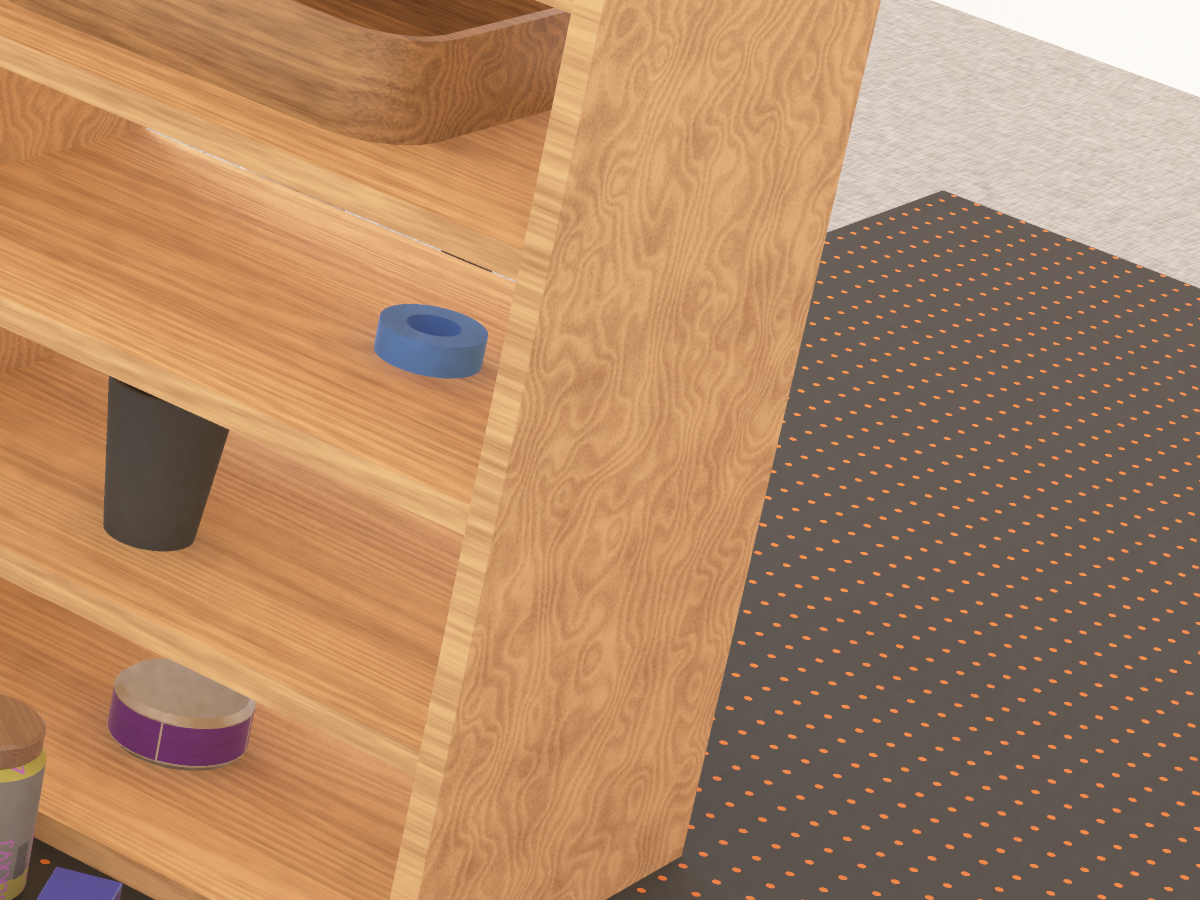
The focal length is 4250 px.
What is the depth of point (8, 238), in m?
2.445
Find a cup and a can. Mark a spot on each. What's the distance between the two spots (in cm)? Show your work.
Cup: pixel (156, 469), depth ≈ 241.2 cm
Can: pixel (178, 717), depth ≈ 249.6 cm
Difference across the image ≈ 14.6 cm
Depth difference = 249.6 - 241.2 = 8.4 cm
Distance = √(difference across the image² + depth difference²) = √(14.6² + 8.4²) = 16.8 cm
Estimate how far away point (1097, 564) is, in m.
3.142
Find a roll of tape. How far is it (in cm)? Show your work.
Pixel: (430, 341)
Edge pixels: (377, 330), (484, 351)
Span in the image = √((484 - 377)² + (351 - 330)²) = 109 px
Real span ≈ 6.1 cm
Distance = focal length × real span / span in the image = 4250 × 6.1 / 109 = 237.8 cm
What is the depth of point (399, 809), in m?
2.520
